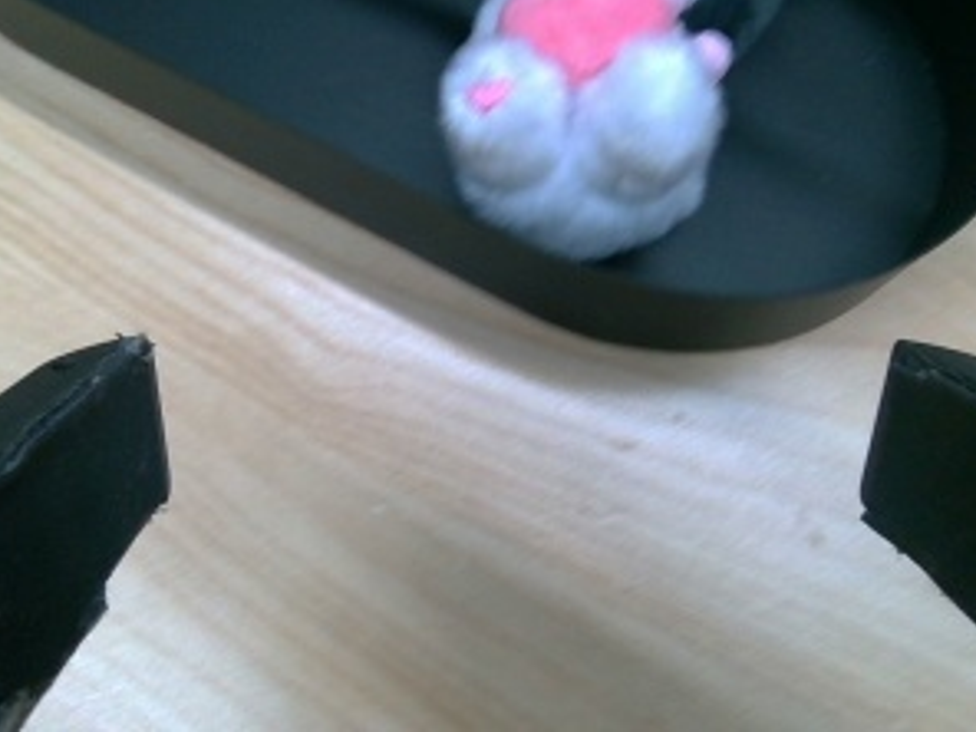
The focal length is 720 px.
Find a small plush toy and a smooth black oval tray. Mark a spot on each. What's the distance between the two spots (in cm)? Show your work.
Small plush toy: pixel (581, 80), depth ≈ 13.0 cm
Smooth black oval tray: pixel (278, 44), depth ≈ 18.9 cm
Offset in the image plane ≈ 7.6 cm
Depth offset = 18.9 - 13.0 = 5.9 cm
Distance = sqrt(offset in the image plane^2 + depth offset^2) = sqrt(7.6^2 + 5.9^2) = 9.6 cm
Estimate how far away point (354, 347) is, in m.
0.158
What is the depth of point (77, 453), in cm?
7.0
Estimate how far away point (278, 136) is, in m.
0.152
